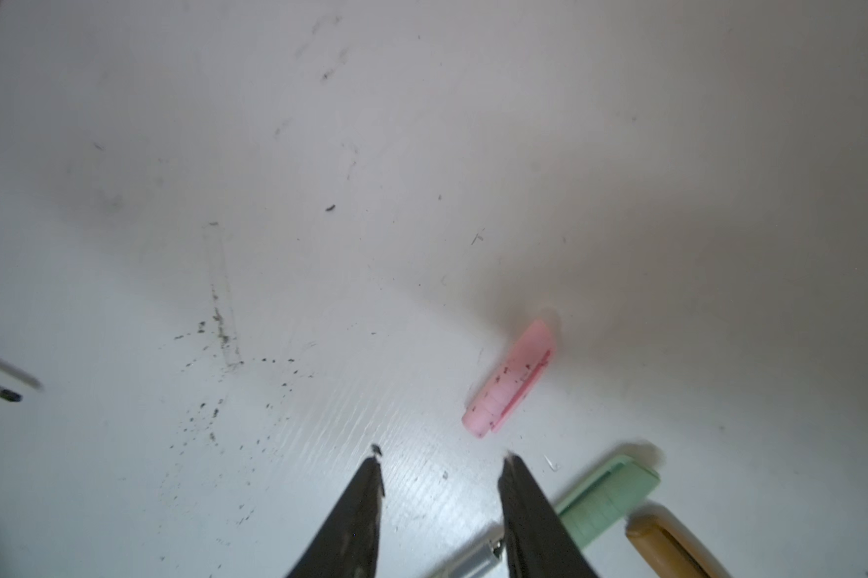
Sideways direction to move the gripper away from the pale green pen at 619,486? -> Left
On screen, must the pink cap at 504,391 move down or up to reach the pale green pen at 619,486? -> Down
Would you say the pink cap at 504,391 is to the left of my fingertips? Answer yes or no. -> No
